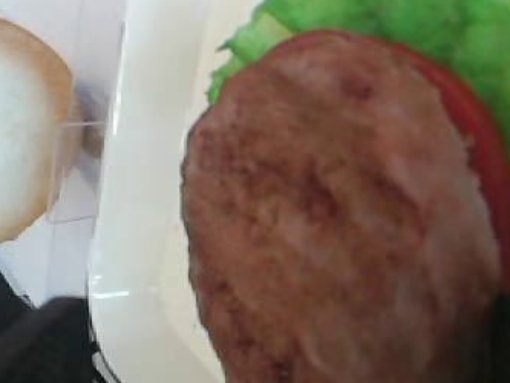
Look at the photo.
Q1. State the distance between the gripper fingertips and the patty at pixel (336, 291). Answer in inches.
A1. 0.4 in.

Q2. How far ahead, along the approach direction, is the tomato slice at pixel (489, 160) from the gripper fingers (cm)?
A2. 2.2 cm.

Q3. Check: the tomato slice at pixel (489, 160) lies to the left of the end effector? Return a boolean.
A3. False

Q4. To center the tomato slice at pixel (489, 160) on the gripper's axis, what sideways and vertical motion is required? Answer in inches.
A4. 1.4 in to the right, 0.9 in up.

